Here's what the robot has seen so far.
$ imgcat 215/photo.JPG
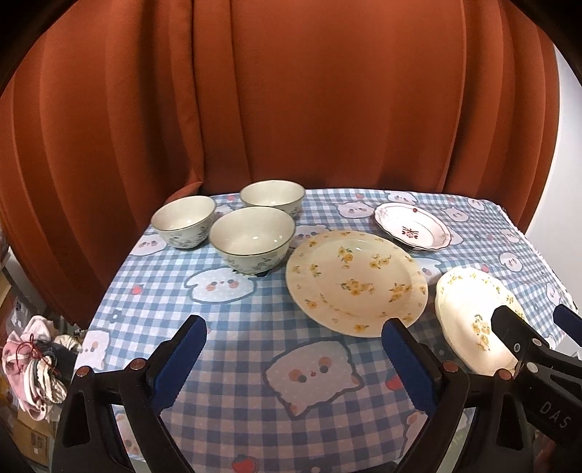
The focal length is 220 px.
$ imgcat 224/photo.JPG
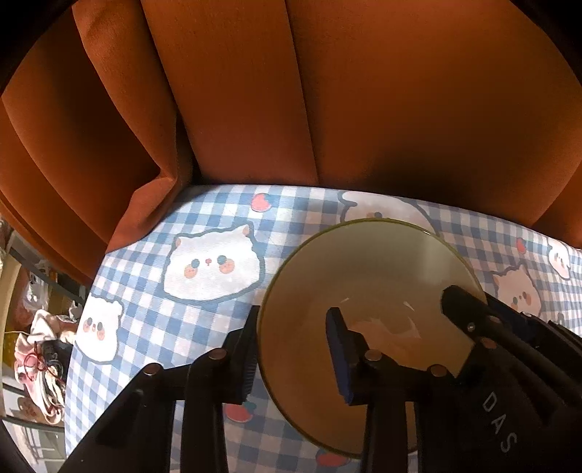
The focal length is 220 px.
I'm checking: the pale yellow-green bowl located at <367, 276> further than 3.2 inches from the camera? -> Yes.
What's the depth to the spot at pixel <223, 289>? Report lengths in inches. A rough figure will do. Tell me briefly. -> Roughly 7 inches from the viewpoint.
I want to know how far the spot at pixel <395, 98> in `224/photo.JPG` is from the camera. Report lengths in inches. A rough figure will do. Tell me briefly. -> Depth: 5 inches.
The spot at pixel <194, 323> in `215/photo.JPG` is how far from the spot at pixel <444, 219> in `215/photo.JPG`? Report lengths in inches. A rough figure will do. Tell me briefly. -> It's about 25 inches.
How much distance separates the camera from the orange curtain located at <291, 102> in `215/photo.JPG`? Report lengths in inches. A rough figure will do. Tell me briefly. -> Approximately 16 inches.
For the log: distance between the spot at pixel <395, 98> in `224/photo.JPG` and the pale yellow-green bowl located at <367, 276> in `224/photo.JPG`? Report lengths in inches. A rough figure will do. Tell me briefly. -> Best guess: 5 inches.
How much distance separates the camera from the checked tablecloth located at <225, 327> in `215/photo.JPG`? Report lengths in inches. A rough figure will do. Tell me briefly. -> About 11 inches.
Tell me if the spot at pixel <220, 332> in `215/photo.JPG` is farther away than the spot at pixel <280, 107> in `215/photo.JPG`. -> No.
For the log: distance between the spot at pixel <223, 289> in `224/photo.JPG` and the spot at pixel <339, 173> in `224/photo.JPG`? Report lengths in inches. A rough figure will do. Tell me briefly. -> I get 6 inches.
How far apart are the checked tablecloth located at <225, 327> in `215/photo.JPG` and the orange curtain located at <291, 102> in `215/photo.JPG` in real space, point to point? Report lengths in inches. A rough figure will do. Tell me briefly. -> Approximately 18 inches.
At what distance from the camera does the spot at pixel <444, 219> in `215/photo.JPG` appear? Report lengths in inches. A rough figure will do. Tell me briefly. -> Depth: 20 inches.
